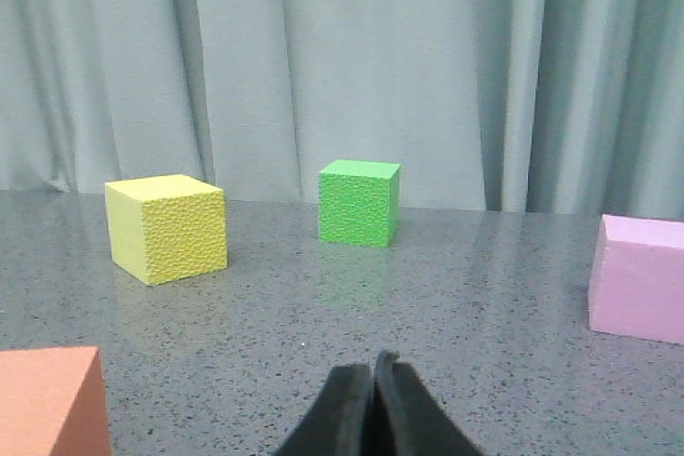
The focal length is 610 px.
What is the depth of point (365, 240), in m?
0.517
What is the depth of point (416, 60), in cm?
59.6
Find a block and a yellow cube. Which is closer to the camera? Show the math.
Block: pixel (657, 270), depth: about 35.5 cm
Yellow cube: pixel (165, 218), depth: about 41.0 cm
Depths: 35.5 < 41.0
Closer to the camera: block
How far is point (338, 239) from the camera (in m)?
0.521
